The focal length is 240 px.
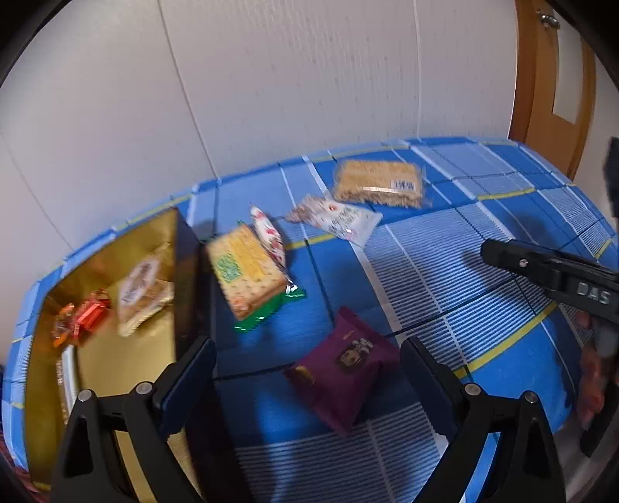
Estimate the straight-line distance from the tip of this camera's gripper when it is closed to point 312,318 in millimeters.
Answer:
42

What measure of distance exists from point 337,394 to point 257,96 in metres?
0.375

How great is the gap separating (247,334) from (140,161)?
34.3cm

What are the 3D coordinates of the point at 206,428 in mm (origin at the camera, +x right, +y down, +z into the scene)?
(-57, 89, 102)

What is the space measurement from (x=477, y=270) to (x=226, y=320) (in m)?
0.221

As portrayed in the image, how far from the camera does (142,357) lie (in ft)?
0.540

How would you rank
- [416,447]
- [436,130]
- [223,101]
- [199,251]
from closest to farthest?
[416,447], [199,251], [223,101], [436,130]

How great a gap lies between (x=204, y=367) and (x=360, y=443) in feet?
0.335

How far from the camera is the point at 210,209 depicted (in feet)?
0.919

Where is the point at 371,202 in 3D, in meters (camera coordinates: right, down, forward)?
(0.070, -0.073, 0.246)

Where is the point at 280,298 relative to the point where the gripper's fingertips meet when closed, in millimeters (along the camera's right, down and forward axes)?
(-20, -13, 48)

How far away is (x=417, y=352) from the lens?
0.292 feet

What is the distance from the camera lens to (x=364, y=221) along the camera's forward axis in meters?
0.217

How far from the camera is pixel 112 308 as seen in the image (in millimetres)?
206

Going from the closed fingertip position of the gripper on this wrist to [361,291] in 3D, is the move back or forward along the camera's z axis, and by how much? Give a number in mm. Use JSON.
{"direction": "forward", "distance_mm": 51}

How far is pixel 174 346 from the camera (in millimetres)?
109

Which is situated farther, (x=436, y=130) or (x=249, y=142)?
(x=436, y=130)

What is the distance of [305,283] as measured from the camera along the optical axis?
0.634 feet

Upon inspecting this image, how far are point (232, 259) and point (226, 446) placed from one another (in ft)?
0.485

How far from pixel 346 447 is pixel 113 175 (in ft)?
1.570

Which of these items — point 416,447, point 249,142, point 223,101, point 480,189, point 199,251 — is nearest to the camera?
point 416,447

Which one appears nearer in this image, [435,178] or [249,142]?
[435,178]

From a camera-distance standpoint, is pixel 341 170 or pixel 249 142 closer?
pixel 341 170

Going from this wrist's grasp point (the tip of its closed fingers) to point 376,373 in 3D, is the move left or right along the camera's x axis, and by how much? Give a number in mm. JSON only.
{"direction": "right", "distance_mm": 39}

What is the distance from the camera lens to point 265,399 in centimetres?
13.8

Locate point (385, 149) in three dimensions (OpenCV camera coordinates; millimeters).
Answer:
(122, -189, 325)

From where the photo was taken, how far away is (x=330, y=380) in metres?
0.119
